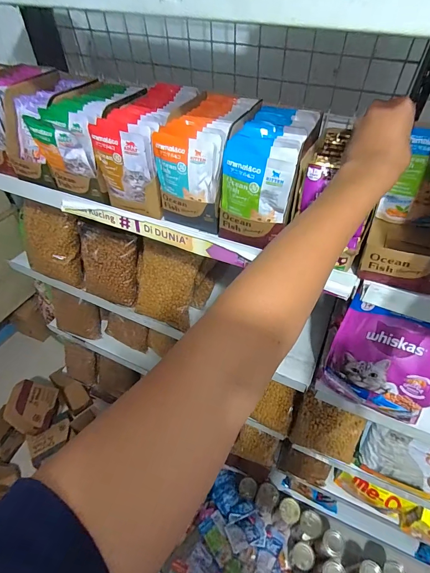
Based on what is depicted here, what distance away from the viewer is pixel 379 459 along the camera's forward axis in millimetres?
777

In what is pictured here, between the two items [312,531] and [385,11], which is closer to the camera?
[385,11]

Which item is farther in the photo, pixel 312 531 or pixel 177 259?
pixel 312 531

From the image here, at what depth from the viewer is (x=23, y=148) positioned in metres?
0.600

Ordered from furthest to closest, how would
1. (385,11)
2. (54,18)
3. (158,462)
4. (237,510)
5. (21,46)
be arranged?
1. (237,510)
2. (21,46)
3. (54,18)
4. (385,11)
5. (158,462)

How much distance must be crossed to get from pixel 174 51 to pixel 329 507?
59.75 inches

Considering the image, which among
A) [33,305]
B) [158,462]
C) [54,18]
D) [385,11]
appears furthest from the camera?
[33,305]

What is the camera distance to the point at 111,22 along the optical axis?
742 mm

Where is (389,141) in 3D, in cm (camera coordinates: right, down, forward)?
(17.9, -14.9, 32.4)

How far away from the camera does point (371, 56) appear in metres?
0.565

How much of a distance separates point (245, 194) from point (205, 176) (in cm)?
6.8

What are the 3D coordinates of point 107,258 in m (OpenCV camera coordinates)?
(-0.245, -0.064, 0.729)

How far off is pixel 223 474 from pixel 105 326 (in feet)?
2.581

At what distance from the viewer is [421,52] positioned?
531mm

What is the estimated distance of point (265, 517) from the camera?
125.4 centimetres

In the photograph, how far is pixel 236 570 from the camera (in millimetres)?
1153

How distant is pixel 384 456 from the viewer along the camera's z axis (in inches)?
30.21

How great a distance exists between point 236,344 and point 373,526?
1492 millimetres

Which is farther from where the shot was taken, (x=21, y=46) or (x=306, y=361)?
(x=21, y=46)

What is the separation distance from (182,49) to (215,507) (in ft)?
4.961

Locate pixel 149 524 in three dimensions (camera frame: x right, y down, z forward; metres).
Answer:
(-0.035, 0.129, 0.177)

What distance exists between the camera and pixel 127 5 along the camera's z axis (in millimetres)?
322
